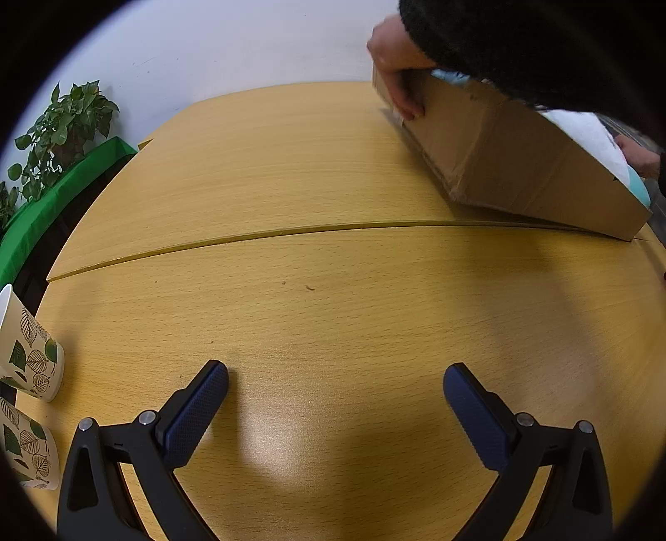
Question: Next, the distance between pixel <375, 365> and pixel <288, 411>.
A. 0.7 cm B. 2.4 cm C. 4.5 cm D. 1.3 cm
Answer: C

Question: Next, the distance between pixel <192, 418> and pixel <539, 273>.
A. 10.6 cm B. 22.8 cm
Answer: B

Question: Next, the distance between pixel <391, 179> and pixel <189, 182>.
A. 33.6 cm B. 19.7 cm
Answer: B

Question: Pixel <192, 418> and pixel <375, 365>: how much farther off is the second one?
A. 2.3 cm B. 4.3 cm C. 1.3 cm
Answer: B

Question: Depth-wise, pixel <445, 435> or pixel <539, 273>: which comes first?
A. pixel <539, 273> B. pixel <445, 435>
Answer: B

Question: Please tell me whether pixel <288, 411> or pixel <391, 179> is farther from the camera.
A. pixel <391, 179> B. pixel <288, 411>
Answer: A

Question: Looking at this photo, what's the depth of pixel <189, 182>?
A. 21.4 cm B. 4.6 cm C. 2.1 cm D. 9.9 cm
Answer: A

